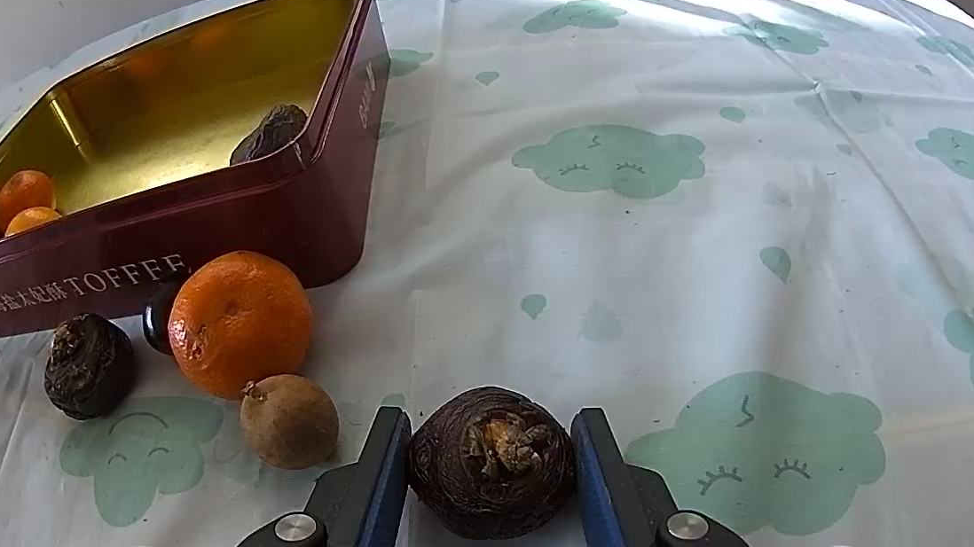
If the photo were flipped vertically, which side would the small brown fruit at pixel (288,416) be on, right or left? Left.
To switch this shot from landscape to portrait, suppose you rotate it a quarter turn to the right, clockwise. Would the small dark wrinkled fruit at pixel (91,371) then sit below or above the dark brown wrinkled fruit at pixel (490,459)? Above.
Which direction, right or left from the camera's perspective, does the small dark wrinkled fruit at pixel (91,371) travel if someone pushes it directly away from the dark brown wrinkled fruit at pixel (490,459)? Left.
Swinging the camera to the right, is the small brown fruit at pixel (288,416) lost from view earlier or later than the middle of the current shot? Earlier.
